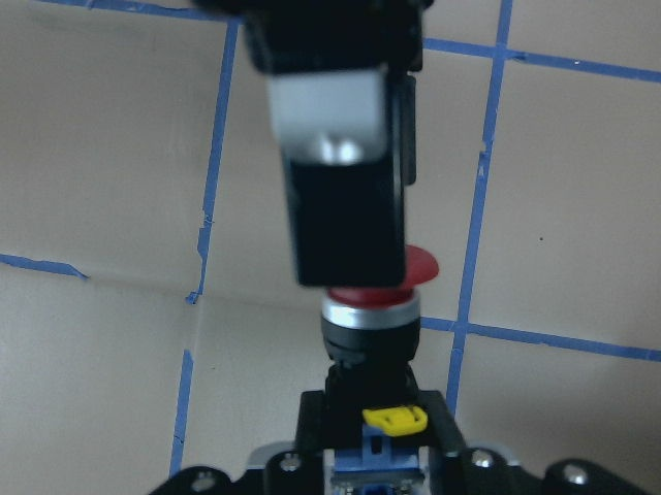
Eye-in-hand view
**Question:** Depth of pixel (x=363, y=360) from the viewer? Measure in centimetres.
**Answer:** 13.6cm.

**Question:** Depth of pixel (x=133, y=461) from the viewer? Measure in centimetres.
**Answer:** 43.1cm.

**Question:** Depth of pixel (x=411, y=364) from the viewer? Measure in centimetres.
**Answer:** 42.6cm.

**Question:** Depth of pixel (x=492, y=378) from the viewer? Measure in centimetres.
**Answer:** 42.4cm.

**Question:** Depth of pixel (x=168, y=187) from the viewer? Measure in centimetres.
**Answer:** 42.8cm.

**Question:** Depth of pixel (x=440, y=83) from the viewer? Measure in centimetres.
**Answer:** 42.2cm.

